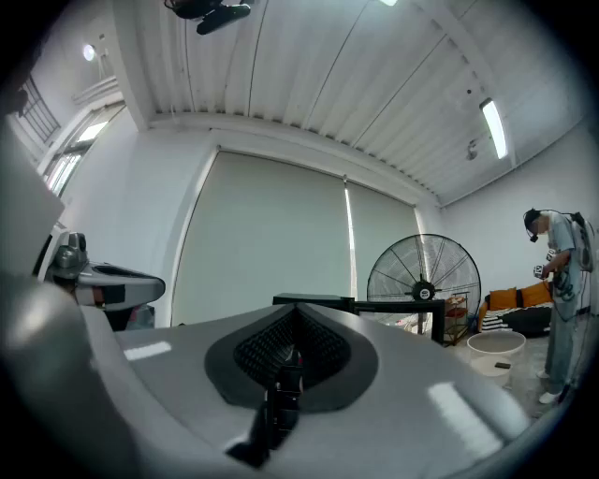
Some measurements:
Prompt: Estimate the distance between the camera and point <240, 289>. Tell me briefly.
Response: About 1.16 m from the camera.

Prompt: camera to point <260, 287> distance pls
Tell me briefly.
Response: Maybe 1.22 m.

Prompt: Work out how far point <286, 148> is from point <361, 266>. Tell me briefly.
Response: They're about 1.71 m apart.

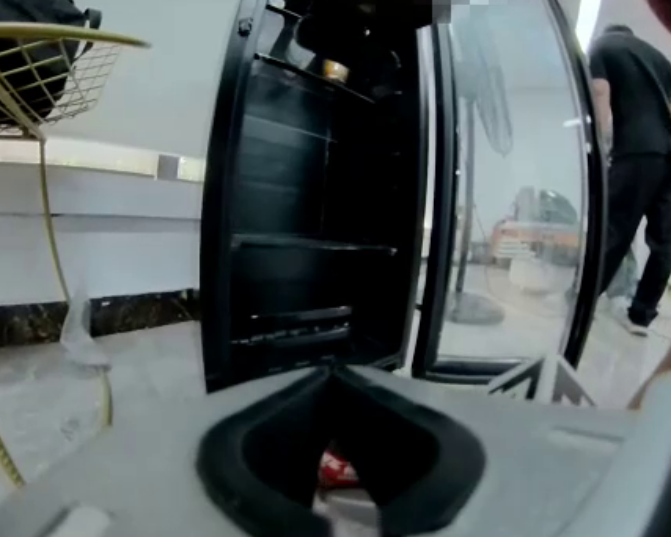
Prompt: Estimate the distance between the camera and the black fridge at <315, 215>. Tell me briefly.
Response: About 0.68 m from the camera.

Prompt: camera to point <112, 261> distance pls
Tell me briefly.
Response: Maybe 0.45 m.

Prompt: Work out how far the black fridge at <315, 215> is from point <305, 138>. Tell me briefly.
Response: They're about 0.22 m apart.

